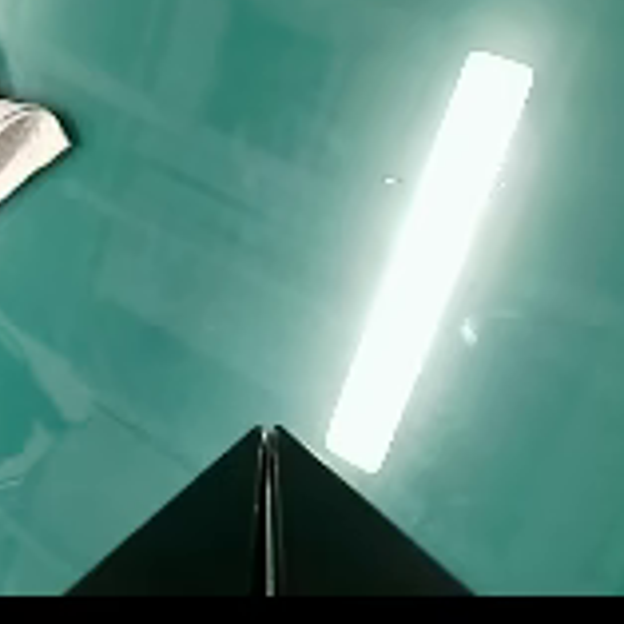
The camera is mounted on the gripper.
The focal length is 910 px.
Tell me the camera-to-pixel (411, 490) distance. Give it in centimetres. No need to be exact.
38
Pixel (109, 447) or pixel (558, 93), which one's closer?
pixel (558, 93)
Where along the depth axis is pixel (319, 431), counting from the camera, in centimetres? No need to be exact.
40
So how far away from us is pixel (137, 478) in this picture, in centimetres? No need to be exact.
45
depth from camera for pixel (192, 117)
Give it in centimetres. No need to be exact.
42
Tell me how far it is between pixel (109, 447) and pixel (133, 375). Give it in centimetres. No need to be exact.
4
